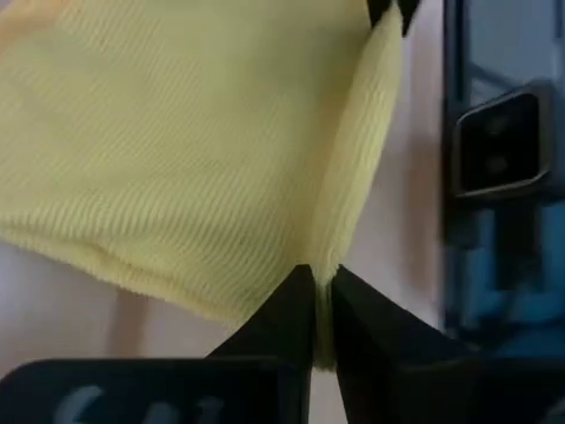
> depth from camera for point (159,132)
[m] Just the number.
0.135
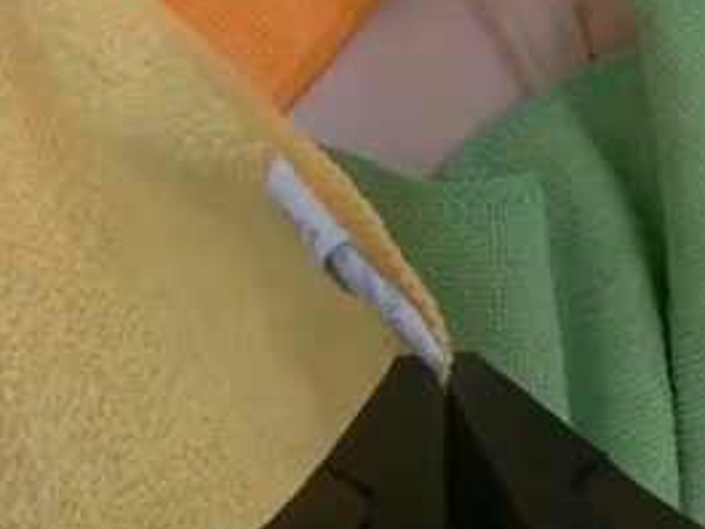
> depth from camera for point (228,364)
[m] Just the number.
0.187
